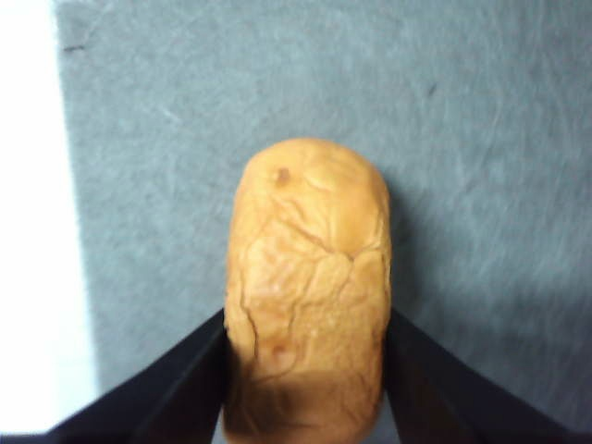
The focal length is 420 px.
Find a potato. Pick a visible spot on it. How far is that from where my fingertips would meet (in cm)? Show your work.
Where the fingertips would meet: at (306, 320), depth ≈ 12.3 cm
Potato: at (307, 309), depth ≈ 9.9 cm
Forward = object depth - fingertip depth = 9.9 - 12.3 = -2.4 cm
Right of the fingertips ≈ 0.0 cm
Down from the fingertips ≈ -0.9 cm
Total distance = √(forward² + right² + down²) = √((-2.4)² + 0.0² + (-0.9)²) = 2.6 cm
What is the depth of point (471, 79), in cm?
15.5
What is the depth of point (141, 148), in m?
0.164
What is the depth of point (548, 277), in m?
0.144
